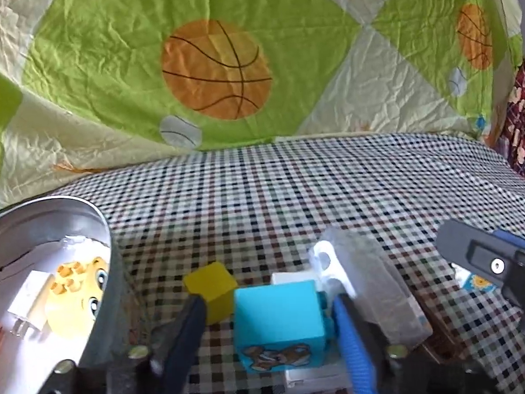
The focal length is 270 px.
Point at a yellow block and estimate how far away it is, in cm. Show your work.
Location: (210, 281)
Endpoints: (201, 267), (229, 316)
Apparent span = √((229 − 201)² + (316 − 267)²) = 56 px
Actual span ≈ 3.8 cm
Distance from the camera = focal length × actual span ÷ apparent span = 270 × 3.8 ÷ 56 = 18.3 cm
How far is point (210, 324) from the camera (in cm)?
16.8
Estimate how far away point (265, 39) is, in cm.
30.5
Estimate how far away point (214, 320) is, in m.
0.168
